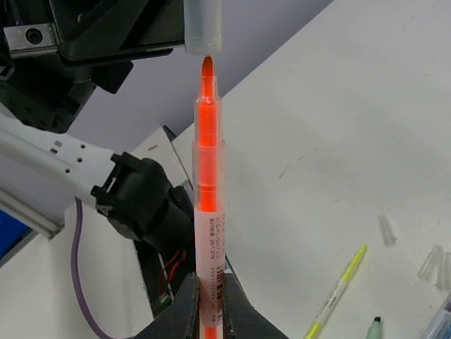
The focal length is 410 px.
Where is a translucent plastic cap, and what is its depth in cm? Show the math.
Location: (200, 7)
Edge pixels: (184, 13), (221, 13)
Size in the image = 221 - 184 = 37 px
Physical size ≈ 1.0 cm
Depth = focal length * physical size / size in the image = 410 * 1.0 / 37 = 11.1 cm
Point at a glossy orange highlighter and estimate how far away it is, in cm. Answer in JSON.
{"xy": [207, 204], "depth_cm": 12.7}
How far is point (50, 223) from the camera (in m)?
0.796
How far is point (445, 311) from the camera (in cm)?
32.8
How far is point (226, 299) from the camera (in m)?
0.121
